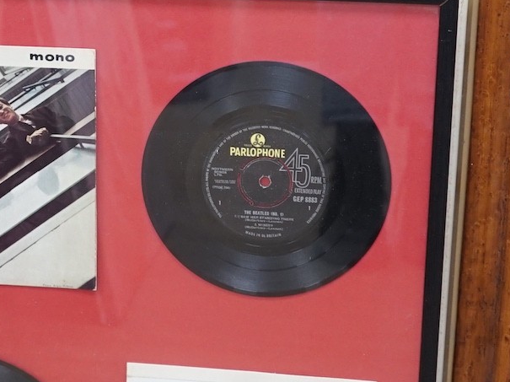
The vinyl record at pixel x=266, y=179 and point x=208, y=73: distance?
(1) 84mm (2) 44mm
(1)
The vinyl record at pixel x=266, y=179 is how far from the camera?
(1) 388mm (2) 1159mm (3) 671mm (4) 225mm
(2)
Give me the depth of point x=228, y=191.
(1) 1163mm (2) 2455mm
(1)
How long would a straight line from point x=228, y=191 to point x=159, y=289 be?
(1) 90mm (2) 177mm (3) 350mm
(1)
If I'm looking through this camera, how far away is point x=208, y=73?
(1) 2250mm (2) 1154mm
(2)
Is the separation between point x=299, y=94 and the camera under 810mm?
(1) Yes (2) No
(2)
